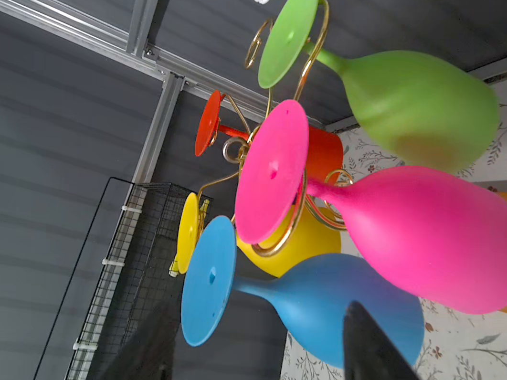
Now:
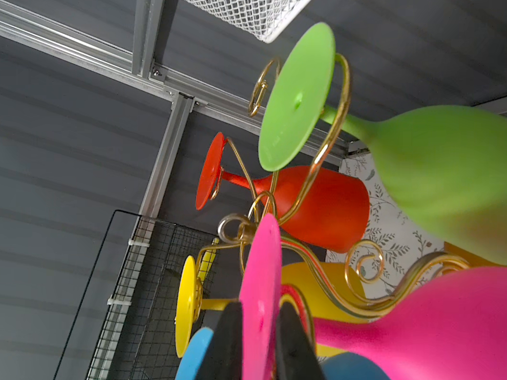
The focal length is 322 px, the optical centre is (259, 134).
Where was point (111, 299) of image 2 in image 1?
[105, 259]
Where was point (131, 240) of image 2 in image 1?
[125, 206]
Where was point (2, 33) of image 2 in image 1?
[1, 8]
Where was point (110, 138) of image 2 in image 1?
[104, 112]
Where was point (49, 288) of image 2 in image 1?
[45, 250]
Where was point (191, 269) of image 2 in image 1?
[192, 203]
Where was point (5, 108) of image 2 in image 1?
[4, 79]
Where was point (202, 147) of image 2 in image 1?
[191, 122]
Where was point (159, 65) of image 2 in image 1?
[152, 45]
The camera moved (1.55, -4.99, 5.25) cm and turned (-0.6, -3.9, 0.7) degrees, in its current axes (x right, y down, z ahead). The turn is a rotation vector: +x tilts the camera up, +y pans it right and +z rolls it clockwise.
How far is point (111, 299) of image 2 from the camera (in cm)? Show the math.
Match in image 1: (105, 259)
Lens distortion: small, but non-square pixels can throw off triangulation
Estimated depth ~ 51.9 cm
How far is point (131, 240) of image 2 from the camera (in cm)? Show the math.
Match in image 1: (125, 206)
Lens distortion: small, but non-square pixels can throw off triangulation
Estimated depth ~ 54.7 cm
